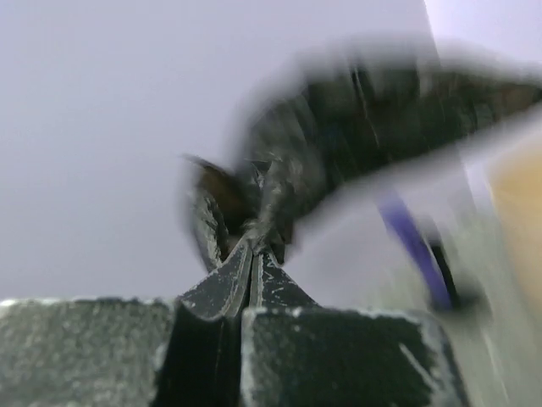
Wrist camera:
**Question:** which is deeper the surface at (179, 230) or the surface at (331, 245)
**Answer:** The surface at (331, 245).

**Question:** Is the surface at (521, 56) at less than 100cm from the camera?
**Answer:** Yes.

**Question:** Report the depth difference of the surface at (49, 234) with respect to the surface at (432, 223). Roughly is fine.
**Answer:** -39cm.

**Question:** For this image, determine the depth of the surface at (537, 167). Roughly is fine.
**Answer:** 58cm.

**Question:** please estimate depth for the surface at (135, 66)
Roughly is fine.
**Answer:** 51cm.

